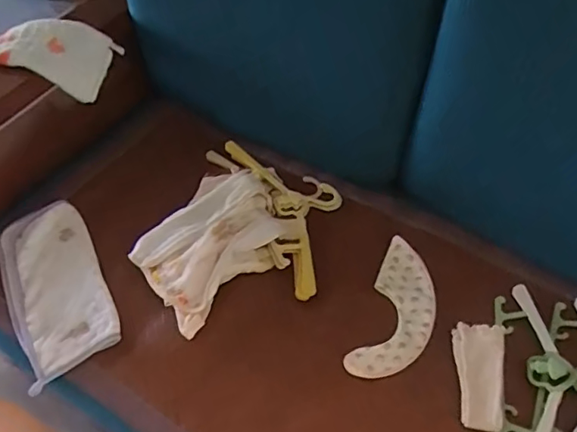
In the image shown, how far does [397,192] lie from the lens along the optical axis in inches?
33.05

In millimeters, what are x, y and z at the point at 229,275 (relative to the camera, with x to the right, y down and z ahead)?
(-82, 81, 717)

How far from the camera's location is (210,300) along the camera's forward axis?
689 mm

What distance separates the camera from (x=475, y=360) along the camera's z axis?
677mm

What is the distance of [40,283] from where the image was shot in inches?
27.87

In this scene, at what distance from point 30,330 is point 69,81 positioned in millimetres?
335

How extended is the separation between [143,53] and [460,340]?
56.8 cm

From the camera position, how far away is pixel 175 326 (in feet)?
2.317

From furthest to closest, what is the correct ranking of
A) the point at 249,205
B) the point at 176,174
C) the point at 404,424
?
the point at 176,174 > the point at 249,205 > the point at 404,424

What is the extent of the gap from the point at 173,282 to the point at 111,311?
93 millimetres

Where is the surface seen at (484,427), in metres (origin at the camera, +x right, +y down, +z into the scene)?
(0.242, 0.261, 0.645)

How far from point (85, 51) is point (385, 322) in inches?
20.74

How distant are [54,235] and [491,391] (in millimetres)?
629

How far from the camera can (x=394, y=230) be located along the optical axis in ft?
2.616

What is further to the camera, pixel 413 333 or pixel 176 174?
pixel 176 174

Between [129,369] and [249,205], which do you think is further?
[249,205]

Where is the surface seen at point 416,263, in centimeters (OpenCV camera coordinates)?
(18.3, 6.8, 75.0)

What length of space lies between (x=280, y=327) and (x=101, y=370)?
238mm

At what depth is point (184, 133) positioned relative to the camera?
88.5cm

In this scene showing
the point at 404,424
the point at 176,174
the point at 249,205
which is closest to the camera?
the point at 404,424

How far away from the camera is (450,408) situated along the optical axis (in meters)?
0.659

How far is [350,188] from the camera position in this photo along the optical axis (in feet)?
2.712

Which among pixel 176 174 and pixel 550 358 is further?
pixel 176 174
